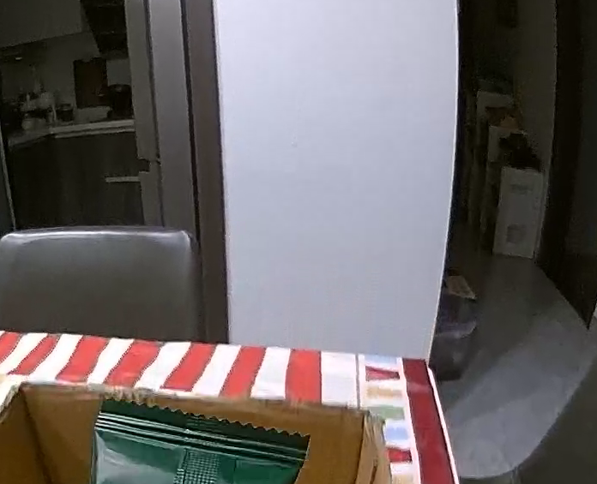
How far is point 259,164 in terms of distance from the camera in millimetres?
1362

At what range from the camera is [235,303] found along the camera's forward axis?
1494 mm

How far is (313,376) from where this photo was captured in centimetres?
60.8

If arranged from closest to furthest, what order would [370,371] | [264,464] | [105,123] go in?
[264,464] < [370,371] < [105,123]

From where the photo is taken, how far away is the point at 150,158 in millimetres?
1641

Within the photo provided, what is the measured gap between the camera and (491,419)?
1727 millimetres

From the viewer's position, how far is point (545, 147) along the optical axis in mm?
3229

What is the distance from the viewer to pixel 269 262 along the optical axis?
1.445 m

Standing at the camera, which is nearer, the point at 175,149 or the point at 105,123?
the point at 175,149

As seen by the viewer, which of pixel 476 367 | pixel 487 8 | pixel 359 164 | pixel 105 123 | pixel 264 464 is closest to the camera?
pixel 264 464

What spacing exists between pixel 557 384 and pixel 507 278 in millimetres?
1132

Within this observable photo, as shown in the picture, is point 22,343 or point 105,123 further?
point 105,123

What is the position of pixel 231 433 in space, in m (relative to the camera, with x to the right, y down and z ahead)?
(-0.015, 0.045, 0.119)

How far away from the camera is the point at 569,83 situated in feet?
9.503

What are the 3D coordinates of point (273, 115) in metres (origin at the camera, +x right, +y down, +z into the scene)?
(-0.053, -0.322, 1.318)

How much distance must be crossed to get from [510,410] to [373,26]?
1.372 metres

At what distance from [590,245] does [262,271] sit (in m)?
2.102

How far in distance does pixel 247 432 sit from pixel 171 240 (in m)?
0.695

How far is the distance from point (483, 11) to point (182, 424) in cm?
434.6

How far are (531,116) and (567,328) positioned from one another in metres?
1.599

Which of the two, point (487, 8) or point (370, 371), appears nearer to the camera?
point (370, 371)

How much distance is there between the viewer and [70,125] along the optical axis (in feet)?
11.103

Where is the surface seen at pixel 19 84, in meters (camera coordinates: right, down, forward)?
(-2.025, -1.330, 3.563)
